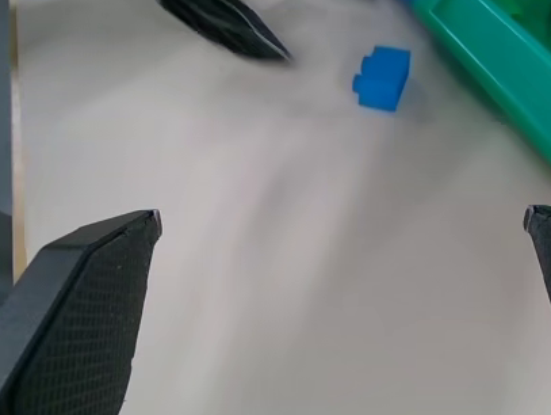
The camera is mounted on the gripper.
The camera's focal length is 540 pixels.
**Question:** In terms of depth, which comes first from the camera: the surface at 267,63 or the surface at 64,379?
**Answer:** the surface at 64,379

**Question:** Verify: the surface at 171,388 has smaller depth from the camera than the surface at 35,284. Write 1 for yes and 0 for no.
**Answer:** 0

**Question:** Along the viewing direction, how far away is the surface at 253,149?
**Answer:** around 25.4 cm

